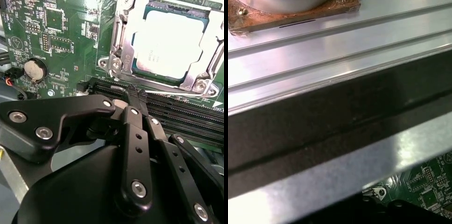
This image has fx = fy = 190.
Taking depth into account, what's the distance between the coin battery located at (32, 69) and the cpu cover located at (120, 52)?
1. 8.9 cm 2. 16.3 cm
1
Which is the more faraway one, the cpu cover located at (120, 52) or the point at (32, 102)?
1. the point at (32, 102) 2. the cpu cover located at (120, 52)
2
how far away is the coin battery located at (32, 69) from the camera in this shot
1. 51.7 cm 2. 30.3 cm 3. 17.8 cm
3
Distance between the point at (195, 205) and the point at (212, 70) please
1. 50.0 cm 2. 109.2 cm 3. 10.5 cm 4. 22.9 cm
3
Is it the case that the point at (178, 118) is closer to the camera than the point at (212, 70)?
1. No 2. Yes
1
